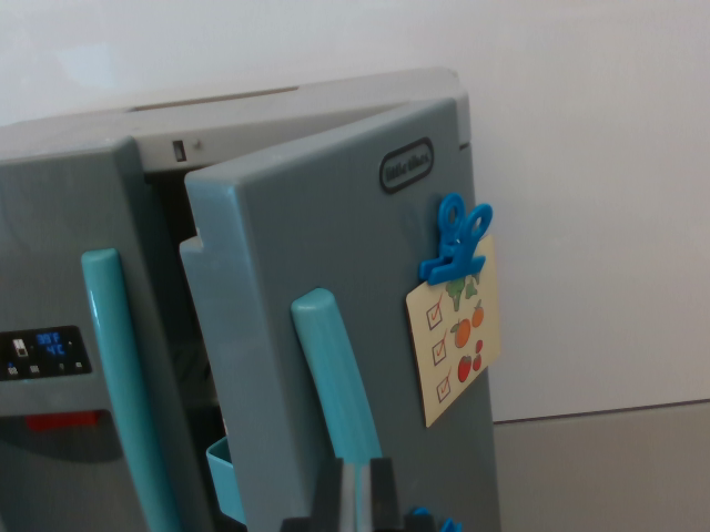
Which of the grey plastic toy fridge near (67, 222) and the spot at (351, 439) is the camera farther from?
Farther: the grey plastic toy fridge near (67, 222)
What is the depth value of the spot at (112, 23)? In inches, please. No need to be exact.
Maybe 19 in.
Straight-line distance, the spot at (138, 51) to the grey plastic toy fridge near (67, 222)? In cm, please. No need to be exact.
Best guess: 22 cm.
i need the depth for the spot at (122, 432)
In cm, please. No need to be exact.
Around 34 cm.
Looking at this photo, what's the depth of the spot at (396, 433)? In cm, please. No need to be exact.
The depth is 31 cm.
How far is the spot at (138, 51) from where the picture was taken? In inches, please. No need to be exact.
Its depth is about 19 in.
